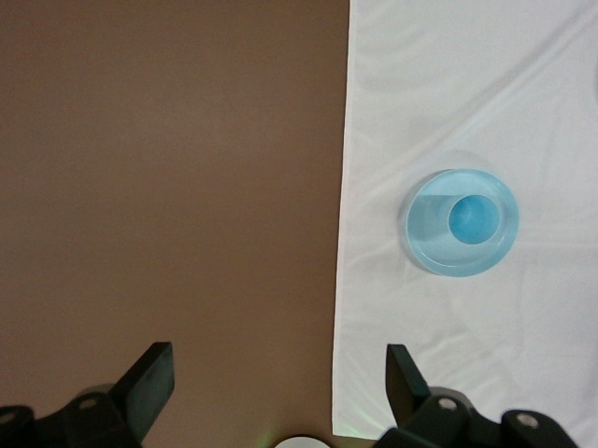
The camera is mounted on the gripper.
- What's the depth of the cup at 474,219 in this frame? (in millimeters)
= 585
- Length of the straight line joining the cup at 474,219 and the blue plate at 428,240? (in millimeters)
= 79
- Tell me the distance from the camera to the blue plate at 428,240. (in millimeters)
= 617
